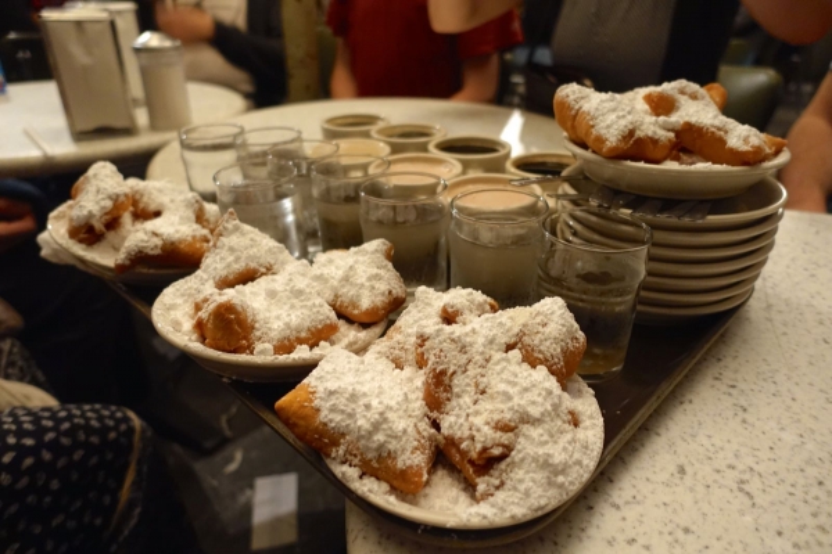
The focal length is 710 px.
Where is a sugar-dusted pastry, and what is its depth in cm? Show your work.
Pixel: (662, 123)
Edges: (556, 110), (784, 140)
Size in the image = √((784 - 556)² + (140 - 110)²) = 230 px
Real size ≈ 15.0 cm
Depth = focal length × real size / size in the image = 710 × 15.0 / 230 = 46.3 cm
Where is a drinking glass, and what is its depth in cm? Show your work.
Pixel: (596, 280)
Edges: (587, 208), (608, 378)
Size in the image = √((608 - 587)² + (378 - 208)²) = 171 px
Real size ≈ 10.7 cm
Depth = focal length × real size / size in the image = 710 × 10.7 / 171 = 44.4 cm
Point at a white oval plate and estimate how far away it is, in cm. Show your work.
Pixel: (462, 486)
Edges: (370, 503), (601, 450)
Size in the image = √((601 - 370)² + (503 - 450)²) = 237 px
Real size ≈ 11.2 cm
Depth = focal length × real size / size in the image = 710 × 11.2 / 237 = 33.6 cm
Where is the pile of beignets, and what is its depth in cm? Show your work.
Pixel: (452, 395)
Edges: (278, 414), (583, 384)
Size in the image = √((583 - 278)² + (414 - 384)²) = 306 px
Real size ≈ 15.8 cm
Depth = focal length × real size / size in the image = 710 × 15.8 / 306 = 36.7 cm
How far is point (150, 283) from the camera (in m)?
0.557
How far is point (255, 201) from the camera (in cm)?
56.8
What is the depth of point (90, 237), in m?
0.572
